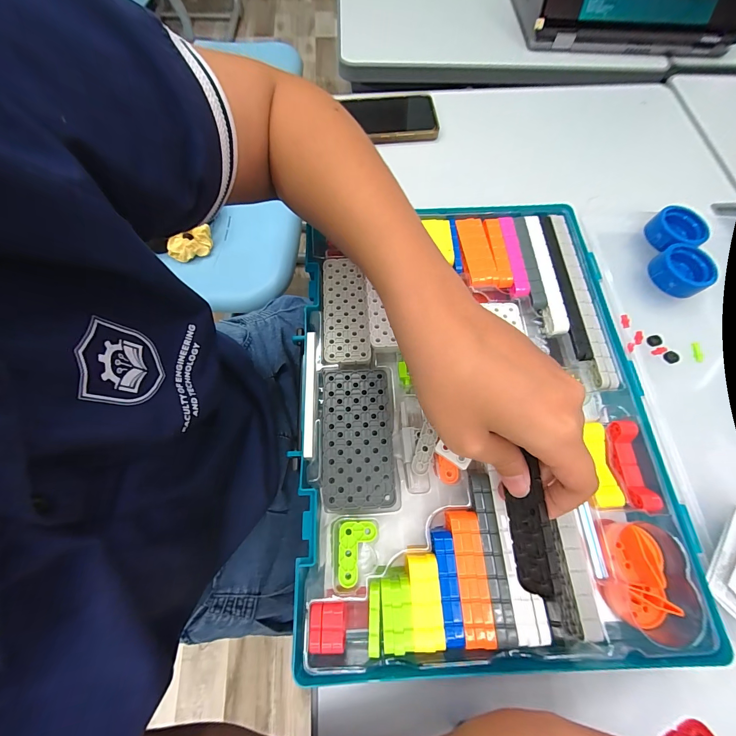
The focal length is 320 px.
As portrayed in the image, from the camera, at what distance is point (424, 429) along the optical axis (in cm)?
23.4

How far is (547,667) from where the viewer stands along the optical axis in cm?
18.6

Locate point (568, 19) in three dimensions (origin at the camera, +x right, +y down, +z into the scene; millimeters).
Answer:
(254, -442, 409)

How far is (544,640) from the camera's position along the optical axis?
19.1 cm

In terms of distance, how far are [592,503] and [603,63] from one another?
58.6 cm

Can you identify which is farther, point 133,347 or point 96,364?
point 133,347

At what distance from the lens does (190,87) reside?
0.18 meters

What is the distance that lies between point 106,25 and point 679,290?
432 mm

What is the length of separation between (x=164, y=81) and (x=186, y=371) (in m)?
0.17

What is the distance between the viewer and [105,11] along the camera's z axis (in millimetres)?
147

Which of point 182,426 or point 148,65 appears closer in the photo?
point 148,65

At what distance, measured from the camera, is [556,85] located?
42.5 cm

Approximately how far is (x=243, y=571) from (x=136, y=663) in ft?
0.65

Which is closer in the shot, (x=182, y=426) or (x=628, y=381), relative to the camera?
(x=182, y=426)

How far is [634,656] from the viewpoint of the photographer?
0.19 m

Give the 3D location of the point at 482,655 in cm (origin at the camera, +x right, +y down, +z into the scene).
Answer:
(6.8, 17.0, 19.0)

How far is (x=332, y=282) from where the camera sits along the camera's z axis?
0.29m

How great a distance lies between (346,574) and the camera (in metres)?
0.21

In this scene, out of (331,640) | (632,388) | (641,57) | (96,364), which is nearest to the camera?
(96,364)

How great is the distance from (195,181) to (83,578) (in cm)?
20.9

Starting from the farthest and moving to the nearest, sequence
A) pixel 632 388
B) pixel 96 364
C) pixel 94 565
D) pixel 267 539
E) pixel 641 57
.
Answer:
1. pixel 641 57
2. pixel 267 539
3. pixel 632 388
4. pixel 96 364
5. pixel 94 565

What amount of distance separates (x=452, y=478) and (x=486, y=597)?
7.1 centimetres

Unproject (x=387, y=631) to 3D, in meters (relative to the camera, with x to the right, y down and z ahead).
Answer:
(0.012, 0.158, 0.193)
